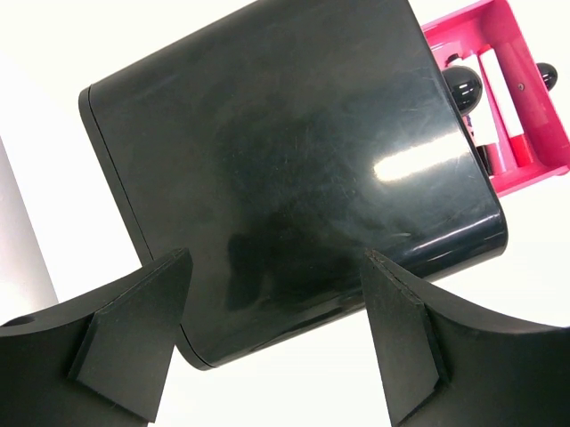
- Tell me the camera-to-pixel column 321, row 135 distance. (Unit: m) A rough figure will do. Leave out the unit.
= 0.18
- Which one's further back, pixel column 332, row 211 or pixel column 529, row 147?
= pixel column 529, row 147
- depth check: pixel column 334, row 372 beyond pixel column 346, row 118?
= yes
